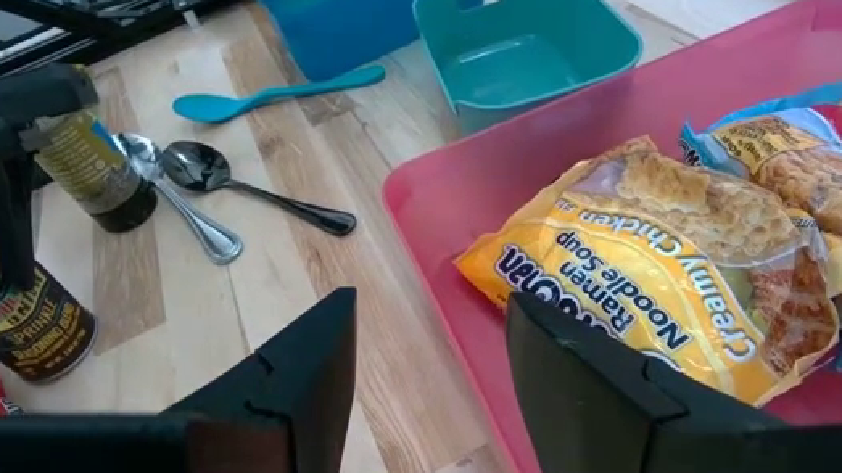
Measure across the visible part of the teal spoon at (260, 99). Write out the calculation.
True size ≈ 17.2 cm
Edges: (176, 113), (380, 80)
Size in pixels = √((380 − 176)² + (113 − 80)²) = 207 px
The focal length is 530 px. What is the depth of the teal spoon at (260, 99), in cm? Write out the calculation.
Depth = focal length × true size ÷ size in pixels = 530 × 17.2 ÷ 207 = 44.0 cm
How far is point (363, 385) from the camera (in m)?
0.253
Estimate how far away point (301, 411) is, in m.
0.065
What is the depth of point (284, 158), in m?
0.383
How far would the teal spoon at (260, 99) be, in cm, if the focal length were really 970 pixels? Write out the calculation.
Depth = focal length × true size ÷ size in pixels = 970 × 17.2 ÷ 207 = 80.6 cm
